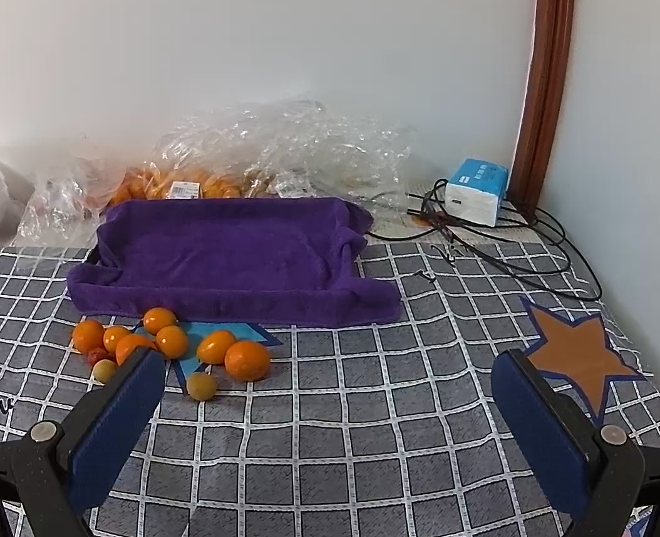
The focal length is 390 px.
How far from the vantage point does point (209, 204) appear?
1.768 feet

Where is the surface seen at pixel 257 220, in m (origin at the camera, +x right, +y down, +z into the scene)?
(-0.105, -0.068, 0.547)

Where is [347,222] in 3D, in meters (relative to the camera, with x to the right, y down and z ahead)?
(0.024, -0.061, 0.519)

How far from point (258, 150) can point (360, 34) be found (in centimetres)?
26.3

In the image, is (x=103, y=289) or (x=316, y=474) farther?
(x=103, y=289)

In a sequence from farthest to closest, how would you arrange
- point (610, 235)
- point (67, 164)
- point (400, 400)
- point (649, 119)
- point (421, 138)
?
point (421, 138) → point (67, 164) → point (610, 235) → point (649, 119) → point (400, 400)

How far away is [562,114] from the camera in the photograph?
57.8 centimetres

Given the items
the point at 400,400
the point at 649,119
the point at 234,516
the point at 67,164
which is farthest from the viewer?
the point at 67,164

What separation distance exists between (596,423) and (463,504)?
0.540 feet

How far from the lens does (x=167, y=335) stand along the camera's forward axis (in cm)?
35.0

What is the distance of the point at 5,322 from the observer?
357mm

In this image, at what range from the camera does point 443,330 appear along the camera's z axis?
39.6 cm

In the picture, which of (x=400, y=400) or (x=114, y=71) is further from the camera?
(x=114, y=71)

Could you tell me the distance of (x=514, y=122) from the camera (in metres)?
0.66

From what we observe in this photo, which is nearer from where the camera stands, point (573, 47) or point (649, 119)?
point (649, 119)

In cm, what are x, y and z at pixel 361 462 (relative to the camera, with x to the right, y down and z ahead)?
(2.5, 15.7, 28.3)

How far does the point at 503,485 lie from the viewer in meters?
0.26

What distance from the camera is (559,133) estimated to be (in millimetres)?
597

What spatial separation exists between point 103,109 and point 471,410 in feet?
2.44

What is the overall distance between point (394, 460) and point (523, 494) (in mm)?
115

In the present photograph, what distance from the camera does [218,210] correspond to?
1.778 feet

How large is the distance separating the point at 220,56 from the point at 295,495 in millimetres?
629

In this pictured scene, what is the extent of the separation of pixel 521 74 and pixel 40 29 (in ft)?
3.06
